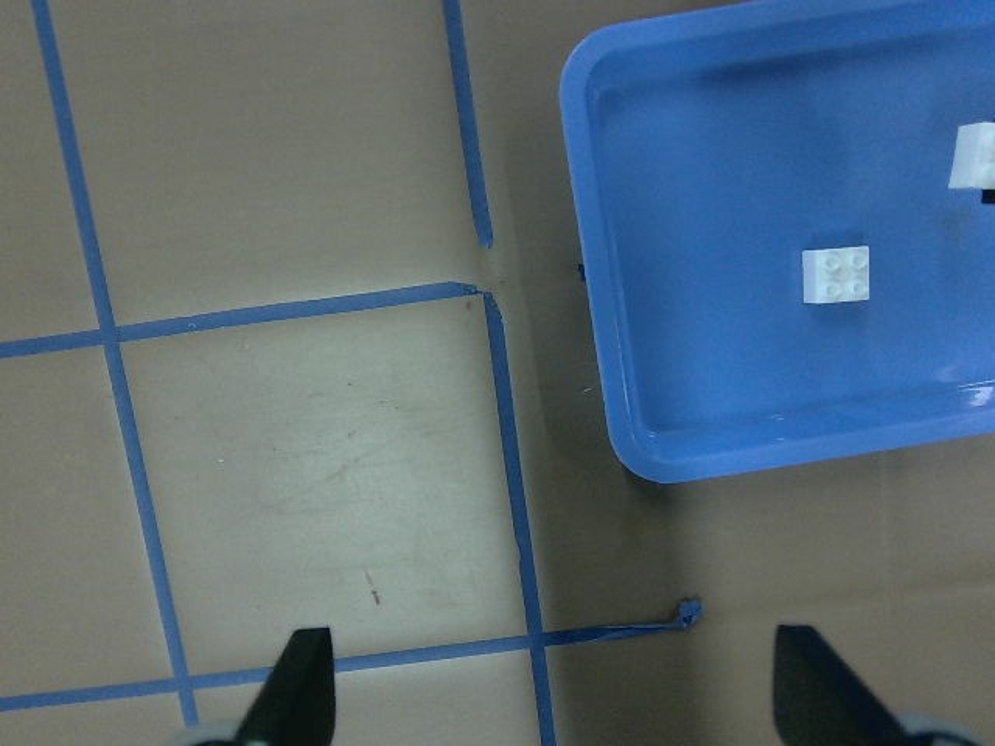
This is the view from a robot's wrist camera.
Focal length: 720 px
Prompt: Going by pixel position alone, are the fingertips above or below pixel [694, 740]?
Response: above

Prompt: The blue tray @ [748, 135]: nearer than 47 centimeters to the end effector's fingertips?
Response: yep

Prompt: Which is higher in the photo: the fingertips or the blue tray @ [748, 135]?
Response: the blue tray @ [748, 135]

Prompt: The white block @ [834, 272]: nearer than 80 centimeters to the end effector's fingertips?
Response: yep

